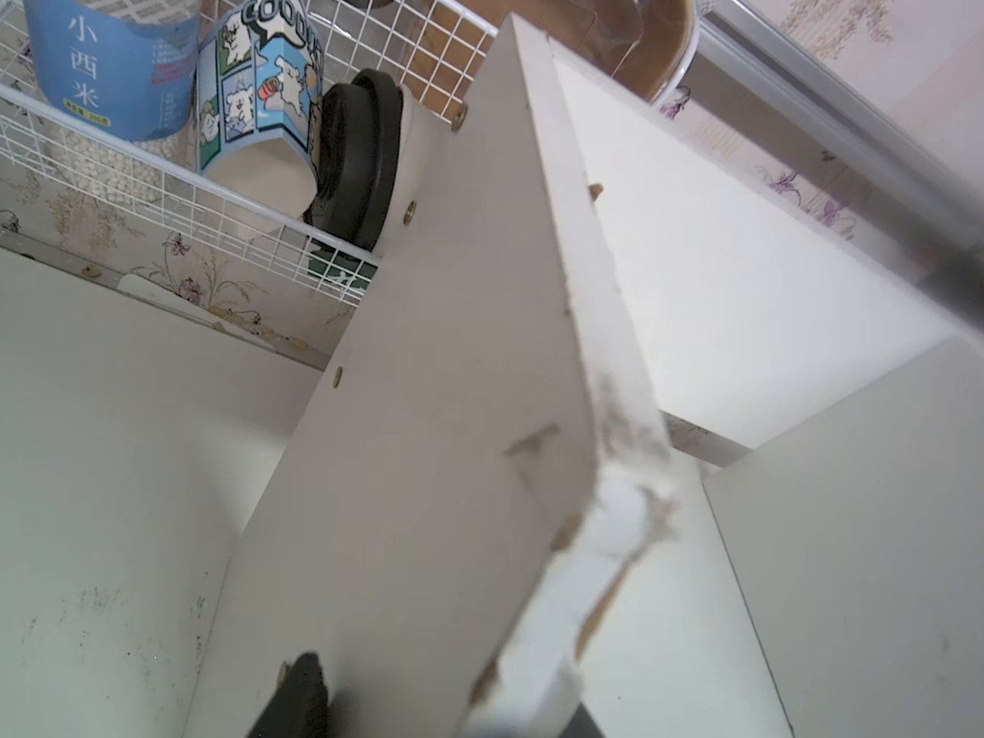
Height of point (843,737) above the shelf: 267 mm.
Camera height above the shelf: 392 mm.
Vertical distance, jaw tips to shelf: 298 mm.
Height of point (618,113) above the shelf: 360 mm.
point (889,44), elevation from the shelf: 419 mm.
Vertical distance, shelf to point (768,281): 344 mm.
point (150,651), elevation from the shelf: 0 mm.
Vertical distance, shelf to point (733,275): 341 mm.
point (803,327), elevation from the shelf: 337 mm.
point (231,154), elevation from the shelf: 263 mm.
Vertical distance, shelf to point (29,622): 0 mm.
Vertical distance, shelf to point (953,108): 417 mm.
